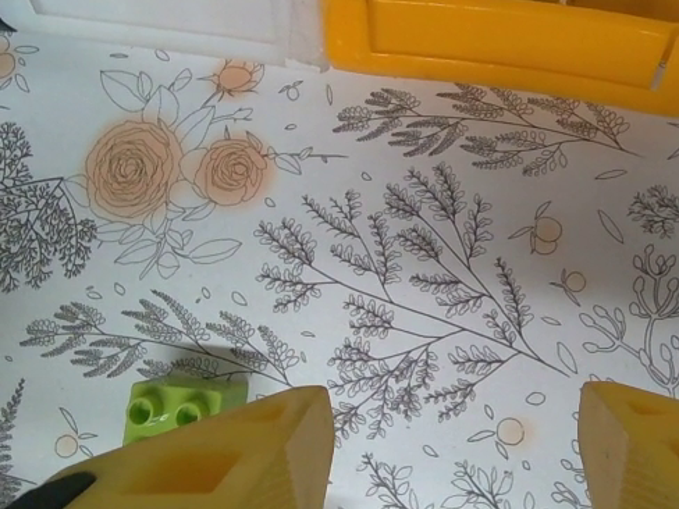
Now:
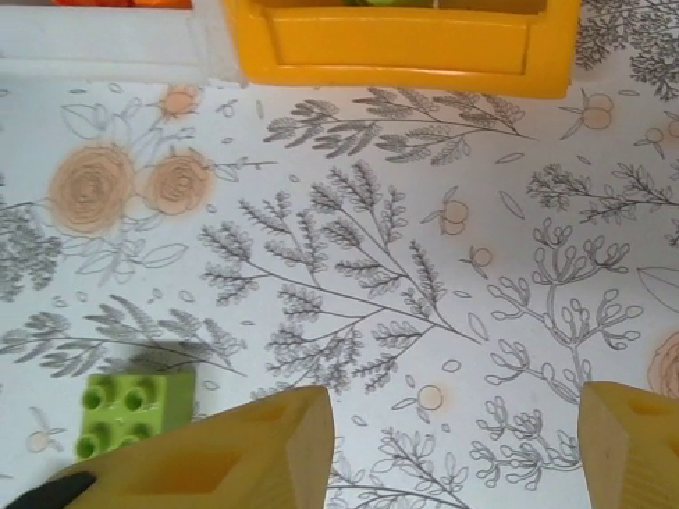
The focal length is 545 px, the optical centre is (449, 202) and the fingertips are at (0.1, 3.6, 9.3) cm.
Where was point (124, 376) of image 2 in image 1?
[173, 387]
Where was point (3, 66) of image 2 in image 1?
[38, 21]
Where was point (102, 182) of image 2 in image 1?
[144, 162]
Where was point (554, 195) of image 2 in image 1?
[658, 220]
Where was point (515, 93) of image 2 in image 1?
[635, 107]
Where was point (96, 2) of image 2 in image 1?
out of view
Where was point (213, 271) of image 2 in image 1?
[270, 273]
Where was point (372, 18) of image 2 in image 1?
[489, 9]
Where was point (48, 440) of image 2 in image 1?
[77, 445]
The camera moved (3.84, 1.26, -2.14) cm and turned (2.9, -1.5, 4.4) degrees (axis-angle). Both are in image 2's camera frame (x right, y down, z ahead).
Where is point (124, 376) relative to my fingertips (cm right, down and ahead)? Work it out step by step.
Match in image 1: (173, 387)
Lens distortion: small
Without the rotation = (173, 387) rotated by (-2.9, 1.5, -4.4) degrees = (202, 436)
Parallax in x = 202 - 124 = 78 px
Pixels from centre = 202 - 449 = -247 px
Depth = (focal length * move right - pixels from centre * move ahead) / parallax = (545 * 3.84 - (-247) * (-2.14)) / 78 = (2092.8 - 528.58) / 78 = 1564.22 / 78 = 20.1 cm
Right of the camera ≈ -12.2 cm
Down from the camera ≈ 6.5 cm
Offset = (right, down, depth) - fingertips = (-12.2, 6.5, 20.1) - (0.1, 3.6, 9.3) = (-12.3, 2.9, 10.8) cm
Would the fingertips close on that exact spot? no
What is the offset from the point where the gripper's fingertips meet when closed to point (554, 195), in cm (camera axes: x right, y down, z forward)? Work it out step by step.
Match in image 1: (658, 220)
Lens distortion: small
Without the rotation = (658, 220) rotated by (-2.9, 1.5, -4.4) degrees = (677, 231)
Parallax in x = 677 - 554 = 123 px
Pixels from centre = 677 - 449 = 228 px
Depth = (focal length * move right - pixels from centre * move ahead) / parallax = (545 * 3.84 - 228 * (-2.14)) / 123 = (2092.8 - (-487.92)) / 123 = 2580.72 / 123 = 21.0 cm
Right of the camera = (x - centre x) * depth / focal length = (554 - 449) * 21.0 / 545 = 4.0 cm
Down from the camera = (y - centre y) * depth / focal length = (195 - 202) * 21.0 / 545 = -0.3 cm
Offset = (right, down, depth) - fingertips = (4.0, -0.3, 21.0) - (0.1, 3.6, 9.3) = (3.9, -3.9, 11.7) cm
Would the fingertips close on that exact spot? no
